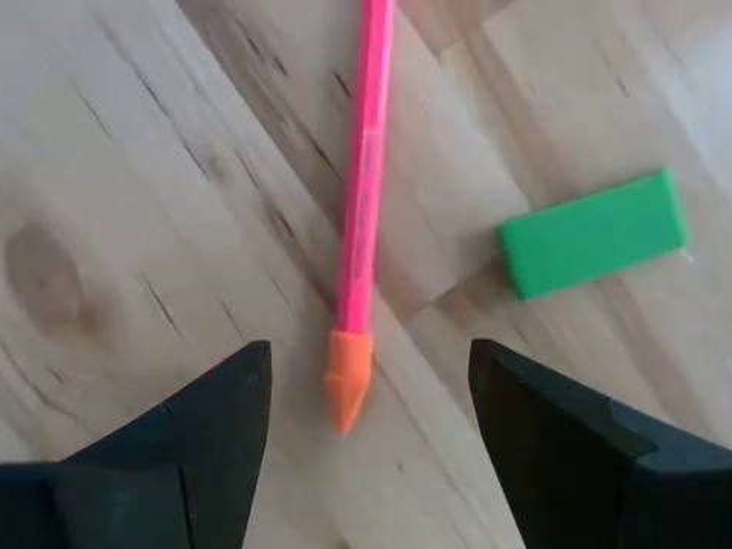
From the camera's view, which side of the pink-red pencil near (360, 229) should I push, left or right, to slide it toward the green eraser near (593, 234)? Answer: left
After a horizontal mirror of the image, is the green eraser near (593, 234) found to the right or left of the pink-red pencil near (360, 229)? Answer: left
